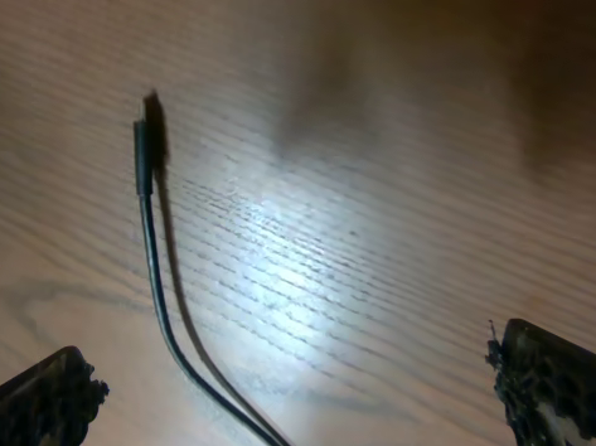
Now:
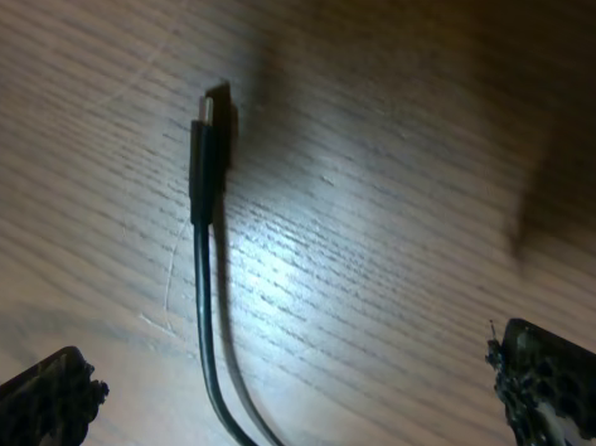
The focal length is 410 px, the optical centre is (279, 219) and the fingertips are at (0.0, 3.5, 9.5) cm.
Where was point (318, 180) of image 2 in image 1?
[225, 158]
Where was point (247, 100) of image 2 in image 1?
[170, 102]
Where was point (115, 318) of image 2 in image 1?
[95, 283]
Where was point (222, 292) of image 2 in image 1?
[170, 254]
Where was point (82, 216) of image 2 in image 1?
[66, 201]
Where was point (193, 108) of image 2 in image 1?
[135, 112]
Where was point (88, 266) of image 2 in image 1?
[72, 241]
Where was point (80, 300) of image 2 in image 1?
[68, 270]
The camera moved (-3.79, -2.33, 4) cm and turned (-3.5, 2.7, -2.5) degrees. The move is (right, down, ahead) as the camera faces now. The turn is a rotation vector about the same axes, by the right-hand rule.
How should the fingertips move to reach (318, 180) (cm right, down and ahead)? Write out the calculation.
Match in image 1: (225, 158)
Lens distortion: small
Without the rotation = (225, 158) rotated by (3.5, -2.7, 2.5) degrees = (208, 129)
Parallax in x = 208 − 318 = -110 px
Pixels from centre = 208 − 279 = -71 px
Depth = (focal length × move right − pixels from centre × move ahead) ÷ parallax = (410 × (-3.79) − (-71) × 4) ÷ (-110) = (-1553.9 − (-284)) ÷ (-110) = -1269.9 ÷ (-110) = 11.5 cm
Right of the camera = (x − centre x) × depth ÷ focal length = (318 − 279) × 11.5 ÷ 410 = 1.1 cm
Down from the camera = (y − centre y) × depth ÷ focal length = (180 − 219) × 11.5 ÷ 410 = -1.1 cm
Offset = (right, down, depth) − fingertips = (1.1, -1.1, 11.5) − (0.0, 3.5, 9.5) = (1.1, -4.6, 2.0) cm
Between the fingers? no
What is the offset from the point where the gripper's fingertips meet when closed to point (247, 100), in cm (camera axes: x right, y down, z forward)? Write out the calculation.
Match in image 1: (170, 102)
Lens distortion: small
Without the rotation = (170, 102) rotated by (3.5, -2.7, 2.5) degrees = (153, 67)
Parallax in x = 153 − 247 = -94 px
Pixels from centre = 153 − 279 = -126 px
Depth = (focal length × move right − pixels from centre × move ahead) ÷ parallax = (410 × (-3.79) − (-126) × 4) ÷ (-94) = (-1553.9 − (-504)) ÷ (-94) = -1049.9 ÷ (-94) = 11.2 cm
Right of the camera = (x − centre x) × depth ÷ focal length = (247 − 279) × 11.2 ÷ 410 = -0.9 cm
Down from the camera = (y − centre y) × depth ÷ focal length = (100 − 219) × 11.2 ÷ 410 = -3.3 cm
Offset = (right, down, depth) − fingertips = (-0.9, -3.3, 11.2) − (0.0, 3.5, 9.5) = (-0.9, -6.8, 1.7) cm
Between the fingers? no
